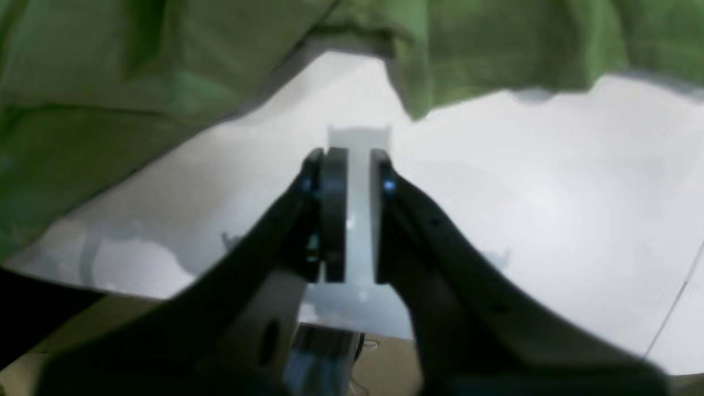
farther item, pixel 547,226 vs pixel 414,204: pixel 547,226
3D dist pixel 414,204 to pixel 547,226 (cm): 13.1
distance camera to pixel 628,61 (cm): 13.8
d(pixel 628,61, pixel 630,25) (cm): 1.5
range pixel 328,82 to pixel 656,237 (cm): 20.0
depth of pixel 630,25 (cm): 13.1
